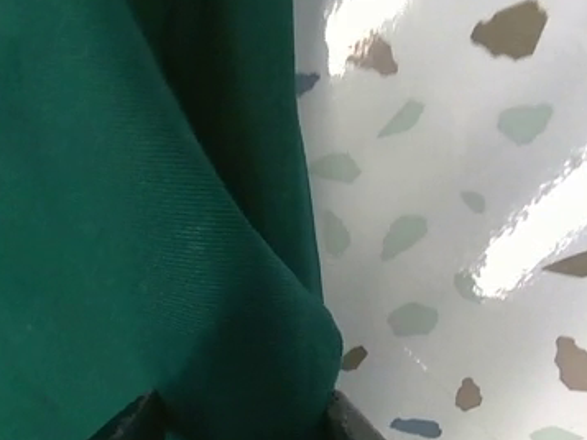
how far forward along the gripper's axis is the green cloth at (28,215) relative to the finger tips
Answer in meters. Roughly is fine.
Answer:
0.04
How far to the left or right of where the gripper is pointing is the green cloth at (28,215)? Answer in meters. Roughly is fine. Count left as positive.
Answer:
+0.05
